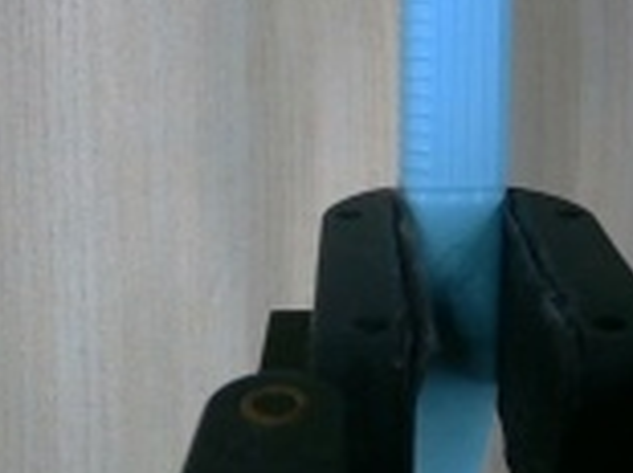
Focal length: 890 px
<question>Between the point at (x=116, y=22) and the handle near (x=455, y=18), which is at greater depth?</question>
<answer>the point at (x=116, y=22)</answer>
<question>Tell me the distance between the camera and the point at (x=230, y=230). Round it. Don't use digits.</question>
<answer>sixteen centimetres</answer>
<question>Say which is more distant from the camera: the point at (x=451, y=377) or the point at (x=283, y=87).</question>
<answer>the point at (x=283, y=87)</answer>
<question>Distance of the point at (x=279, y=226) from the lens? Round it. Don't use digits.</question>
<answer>sixteen centimetres</answer>
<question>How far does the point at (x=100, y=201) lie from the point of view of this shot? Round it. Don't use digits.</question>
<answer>sixteen centimetres</answer>
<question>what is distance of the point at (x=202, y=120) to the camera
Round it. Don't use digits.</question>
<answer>sixteen centimetres</answer>
